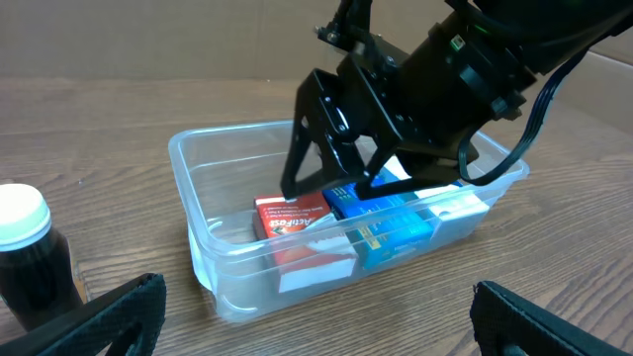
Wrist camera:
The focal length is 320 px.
<question>teleop check: sideways distance from claw to the white cap, in centimeters? No need to be exact. Reply in plain English.</question>
<answer>Close to 14 cm left.</answer>
<question>For the red box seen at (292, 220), what's the left/right correction for the gripper, in centimeters? No need to be exact. Reply in plain English.</question>
<answer>2 cm left to line up with the red box.</answer>
<question>What is the forward (approach-axis) distance from the jaw tips to the white cap, in centimeters? No need to be exact. Reply in plain English.</question>
<answer>6 cm or so.</answer>
<question>What's the forward offset of the red box from the fingertips along the tool axis, in centimeters? No need to be exact. Reply in plain English.</question>
<answer>Around 17 cm forward.</answer>
